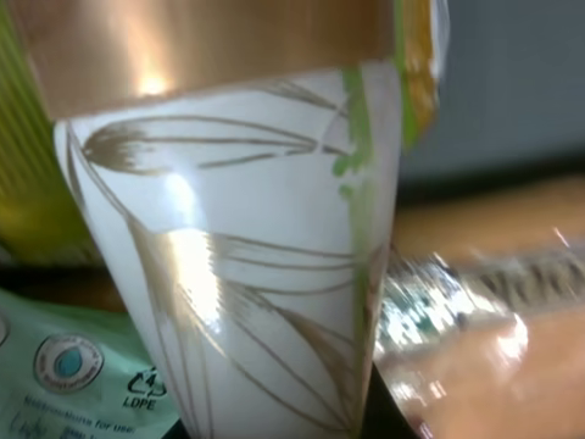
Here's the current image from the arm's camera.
Which has the larger distance to the camera, point 480,135 or point 6,329? That's point 480,135.
Determine whether point 534,349 is positioned farther from the camera than point 199,343. Answer yes or no. Yes
I want to know how far point 535,77 is from the camera. Estimated at 12.5 centimeters.
What is the distance between point 199,343 and point 6,329, measured point to point? 7.1 centimeters
Estimate how far from the lens point 141,209 is. Roughly 6.6 centimeters from the viewpoint.
